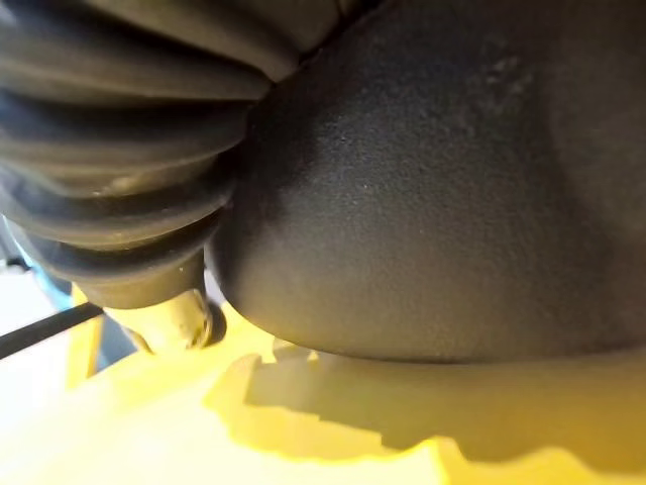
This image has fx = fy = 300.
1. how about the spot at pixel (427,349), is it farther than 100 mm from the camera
no
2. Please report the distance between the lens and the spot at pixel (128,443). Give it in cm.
7.5
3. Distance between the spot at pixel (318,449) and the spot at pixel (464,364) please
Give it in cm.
4.1
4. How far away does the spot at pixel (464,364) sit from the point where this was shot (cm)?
7.6
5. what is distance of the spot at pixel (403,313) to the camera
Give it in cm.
7.4
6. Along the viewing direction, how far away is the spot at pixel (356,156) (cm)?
6.3
